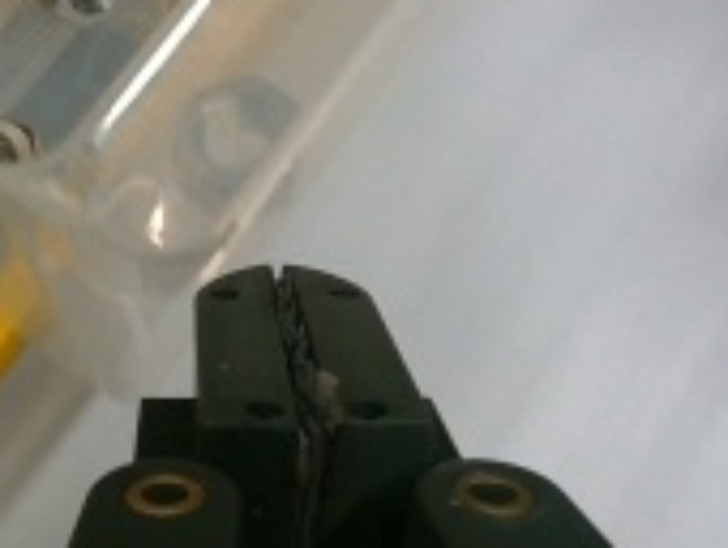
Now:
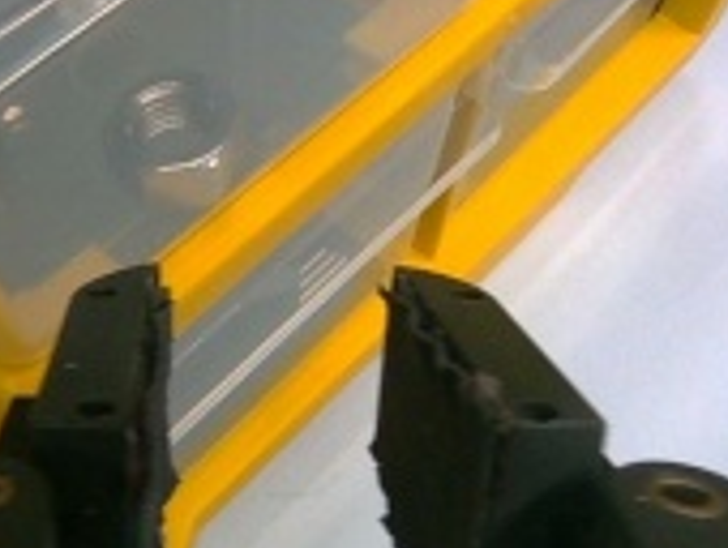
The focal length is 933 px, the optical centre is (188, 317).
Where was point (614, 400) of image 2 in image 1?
[383, 152]
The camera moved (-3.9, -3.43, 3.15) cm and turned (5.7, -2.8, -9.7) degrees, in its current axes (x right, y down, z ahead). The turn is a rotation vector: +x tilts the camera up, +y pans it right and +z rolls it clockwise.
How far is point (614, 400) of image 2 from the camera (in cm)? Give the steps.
In image 1: (383, 152)
Lens distortion: small
With the camera's turn undone = (383, 152) rotated by (-5.7, 2.8, 9.7) degrees = (446, 283)
Disparity in x = 446 − 614 = -168 px
Pixels from centre = 446 − 188 = 258 px
Depth = (focal length × move right − pixels from centre × move ahead) ÷ disparity = (933 × (-3.9) − 258 × 3.15) ÷ (-168) = (-3638.7 − 812.7) ÷ (-168) = -4451.4 ÷ (-168) = 26.5 cm
